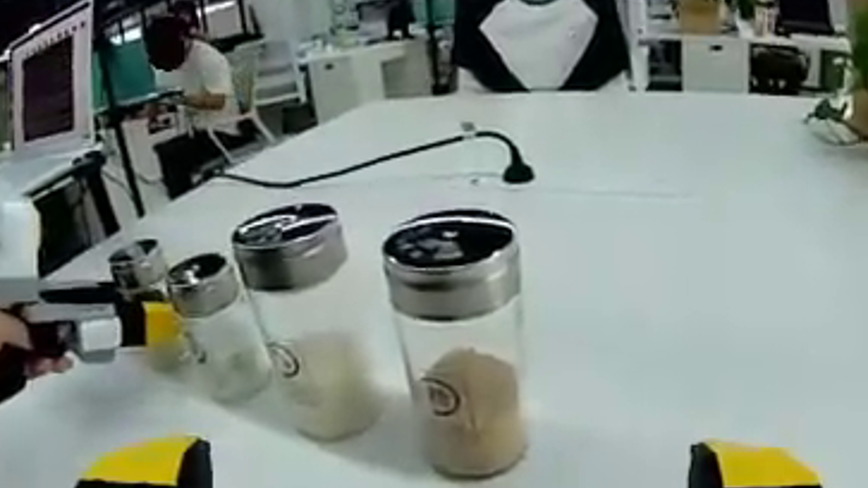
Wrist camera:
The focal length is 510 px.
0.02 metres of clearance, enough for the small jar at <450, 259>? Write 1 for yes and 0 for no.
0
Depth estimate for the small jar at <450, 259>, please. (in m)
0.180 metres
